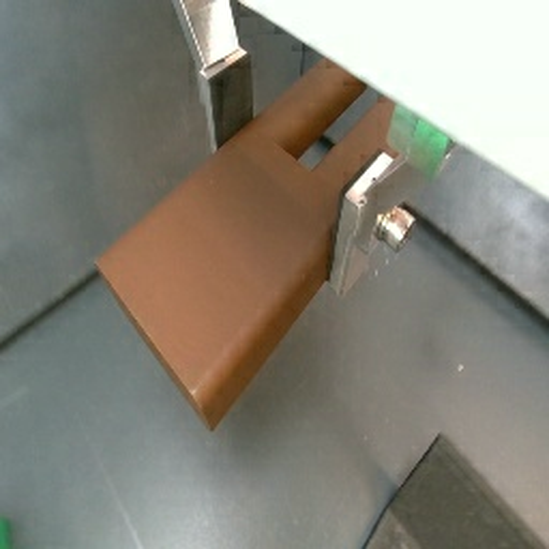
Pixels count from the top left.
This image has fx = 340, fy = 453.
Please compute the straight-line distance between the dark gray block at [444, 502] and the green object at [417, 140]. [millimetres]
132 millimetres.

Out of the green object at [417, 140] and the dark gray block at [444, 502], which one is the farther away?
The dark gray block.

